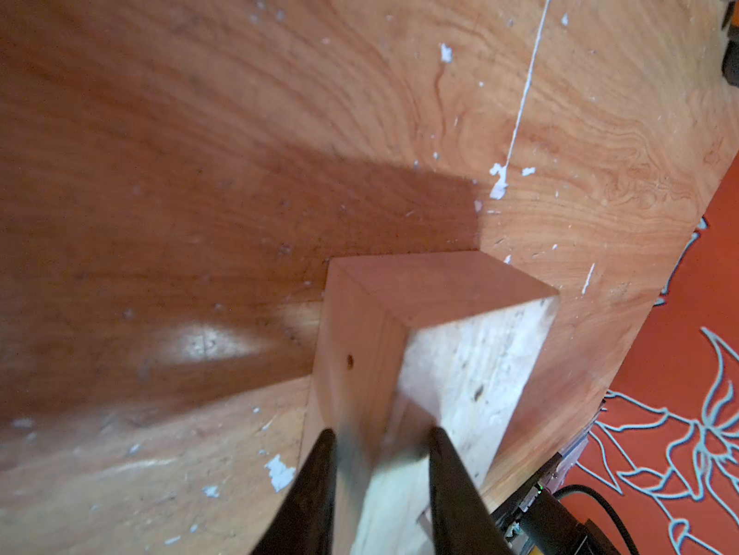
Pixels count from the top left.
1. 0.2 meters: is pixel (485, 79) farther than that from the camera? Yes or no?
no
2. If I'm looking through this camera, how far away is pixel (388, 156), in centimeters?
9.4 centimeters
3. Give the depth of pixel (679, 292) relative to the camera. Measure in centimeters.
54.0 centimeters
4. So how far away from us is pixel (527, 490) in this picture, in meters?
0.433 meters
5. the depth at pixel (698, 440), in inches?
21.0 inches
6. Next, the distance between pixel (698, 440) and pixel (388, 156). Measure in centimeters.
78.8 centimeters
